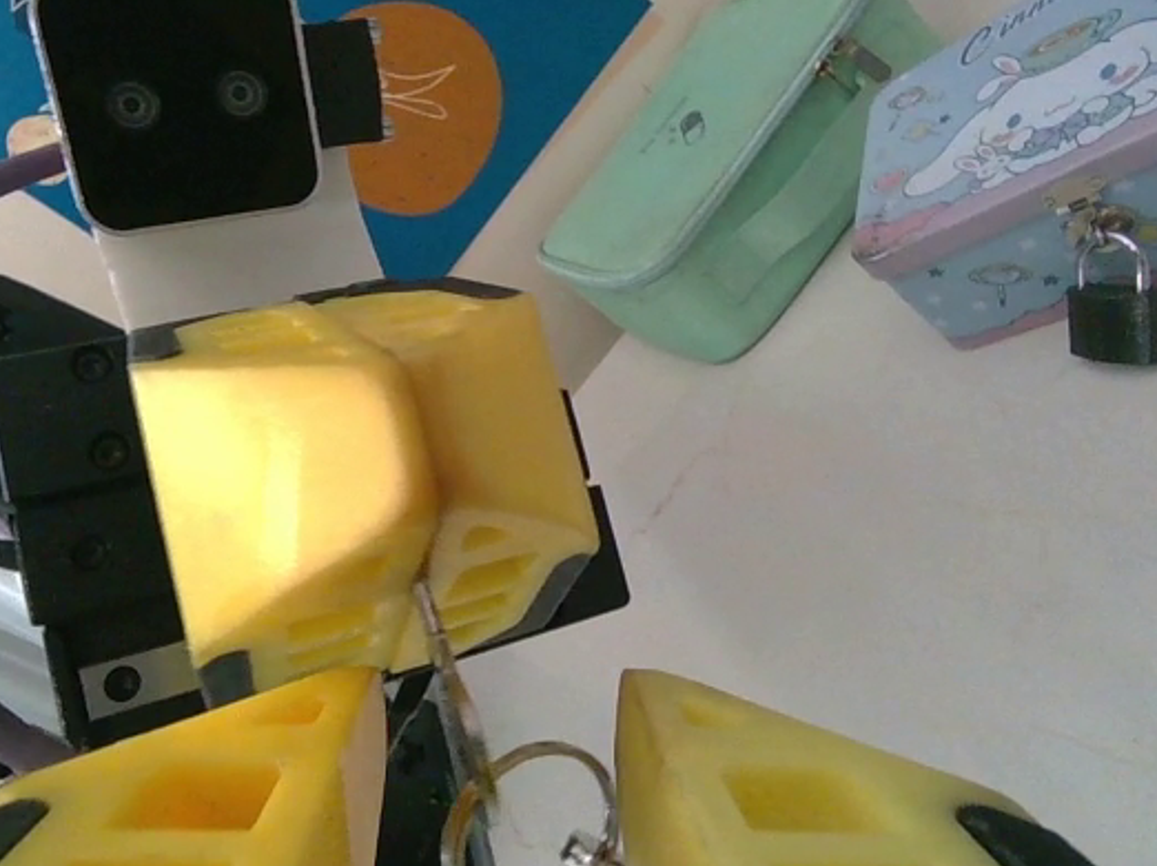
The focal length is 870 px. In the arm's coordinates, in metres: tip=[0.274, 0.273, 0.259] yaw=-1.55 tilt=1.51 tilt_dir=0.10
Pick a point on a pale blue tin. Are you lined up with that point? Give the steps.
Pale blue tin: pixel (1016, 133)
Spot straight below the gripper: (500, 709)
Offset right in the picture ≈ 0.123 m
Offset up in the picture ≈ 0.294 m
Picture right, in the arm's axes = (cos(yaw), sin(yaw)) = (cos(-1.55), sin(-1.55)) = (0.021, -1.000)
Picture up, in the arm's axes = (-sin(yaw), cos(yaw)) = (1.000, 0.021)
Move = offset right × picture right + offset up × picture up = 0.123 × (0.021, -1.000) + 0.294 × (1.000, 0.021) = (0.297, -0.117) m
Goal = tip + move = (0.274, 0.273) + (0.297, -0.117) = (0.571, 0.156) m
Length of the move = √(0.297² + (-0.117)²) = 0.319 m
Lined up (within 0.02 m)? 0.319 ≥ 0.02, so no
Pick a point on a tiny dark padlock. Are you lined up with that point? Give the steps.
Tiny dark padlock: pixel (1115, 304)
Spot straight below the gripper: (500, 709)
Offset right in the picture ≈ 0.102 m
Offset up in the picture ≈ 0.235 m
Picture right, in the arm's axes = (cos(yaw), sin(yaw)) = (cos(-1.55), sin(-1.55)) = (0.021, -1.000)
Picture up, in the arm's axes = (-sin(yaw), cos(yaw)) = (1.000, 0.021)
Move = offset right × picture right + offset up × picture up = 0.102 × (0.021, -1.000) + 0.235 × (1.000, 0.021) = (0.237, -0.097) m
Goal = tip + move = (0.274, 0.273) + (0.237, -0.097) = (0.511, 0.176) m
Length of the move = √(0.237² + (-0.097)²) = 0.256 m
Lined up (within 0.02 m)? 0.256 ≥ 0.02, so no
